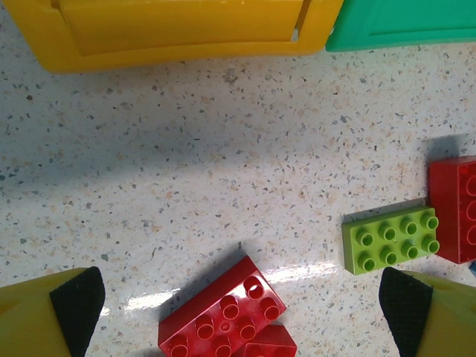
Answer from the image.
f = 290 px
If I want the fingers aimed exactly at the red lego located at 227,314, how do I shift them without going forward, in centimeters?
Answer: left by 0.7, then down by 5.8
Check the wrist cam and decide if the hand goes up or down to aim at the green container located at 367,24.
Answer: up
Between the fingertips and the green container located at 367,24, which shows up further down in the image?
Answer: the fingertips
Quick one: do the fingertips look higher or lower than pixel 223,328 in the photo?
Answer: higher
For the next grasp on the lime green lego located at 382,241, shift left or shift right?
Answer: right
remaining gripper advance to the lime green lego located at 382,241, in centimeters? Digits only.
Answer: 7.7
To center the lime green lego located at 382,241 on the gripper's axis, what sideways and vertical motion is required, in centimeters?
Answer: right by 8.8, then down by 4.4
